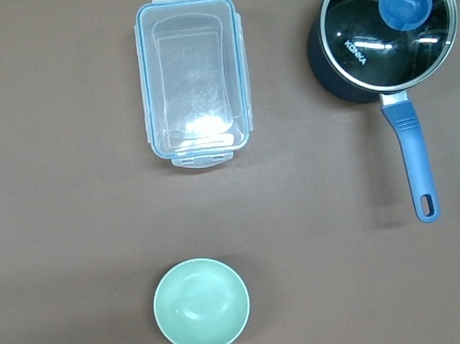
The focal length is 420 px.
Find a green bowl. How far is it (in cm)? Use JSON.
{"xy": [201, 306], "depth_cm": 62.9}
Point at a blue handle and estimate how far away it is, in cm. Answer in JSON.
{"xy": [401, 113], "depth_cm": 53.8}
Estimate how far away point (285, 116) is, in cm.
61.6
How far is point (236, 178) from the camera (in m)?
0.622
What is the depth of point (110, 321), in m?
0.636
